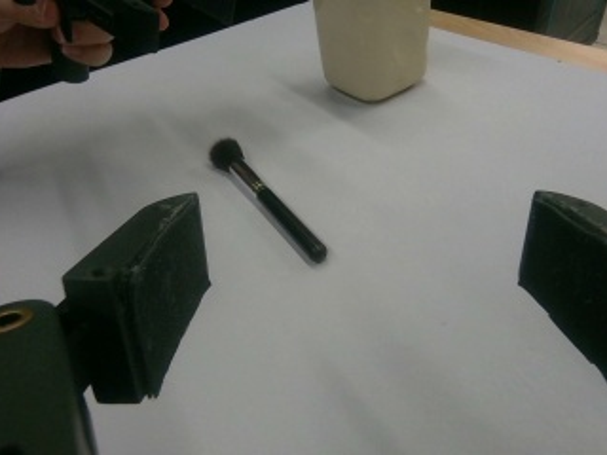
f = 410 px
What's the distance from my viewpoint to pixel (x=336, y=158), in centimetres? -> Close to 32.3cm.
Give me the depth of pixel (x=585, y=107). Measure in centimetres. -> 32.0cm.
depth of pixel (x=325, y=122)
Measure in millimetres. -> Estimated at 367mm.
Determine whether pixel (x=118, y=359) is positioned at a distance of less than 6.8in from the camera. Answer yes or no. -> Yes.
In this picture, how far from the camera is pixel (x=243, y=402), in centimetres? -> 19.2cm from the camera.
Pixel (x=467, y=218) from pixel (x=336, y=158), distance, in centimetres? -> Approximately 11.6cm.
